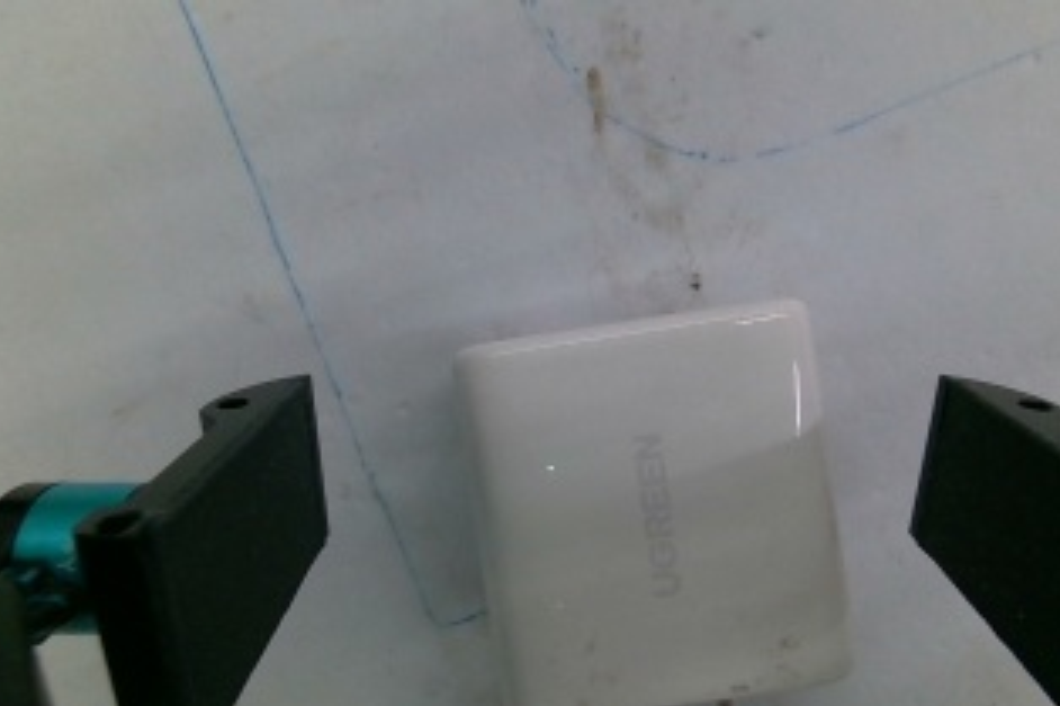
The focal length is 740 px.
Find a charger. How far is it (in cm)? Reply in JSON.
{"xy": [659, 555], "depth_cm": 9.1}
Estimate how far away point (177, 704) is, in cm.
6.6
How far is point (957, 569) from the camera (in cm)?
8.9
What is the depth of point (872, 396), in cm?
11.7
